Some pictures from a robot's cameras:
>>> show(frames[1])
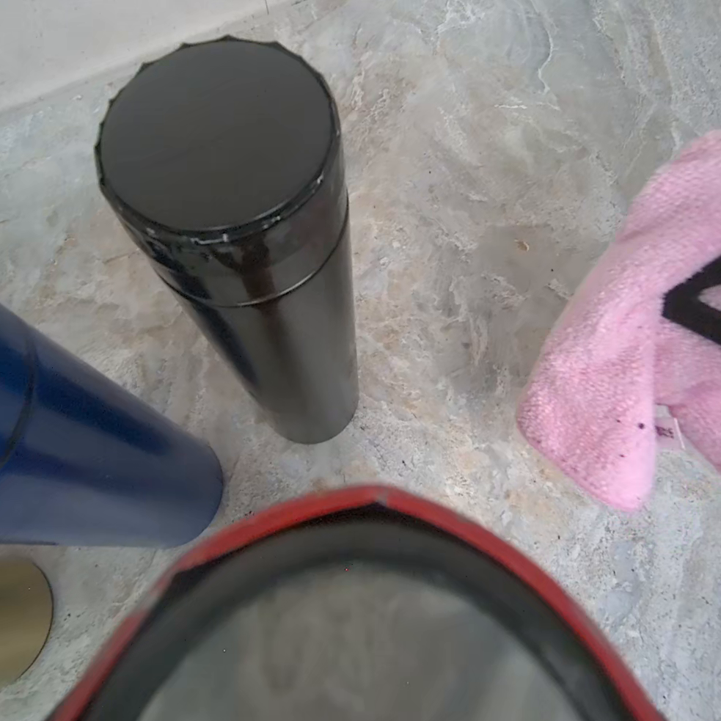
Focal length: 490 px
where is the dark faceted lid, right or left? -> left
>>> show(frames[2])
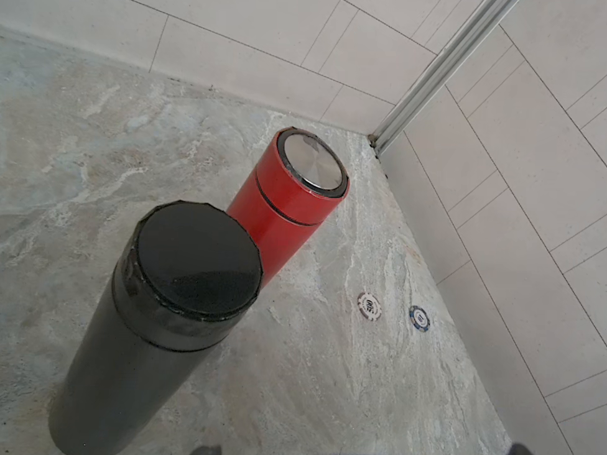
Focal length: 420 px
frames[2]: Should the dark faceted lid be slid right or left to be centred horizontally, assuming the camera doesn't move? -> right
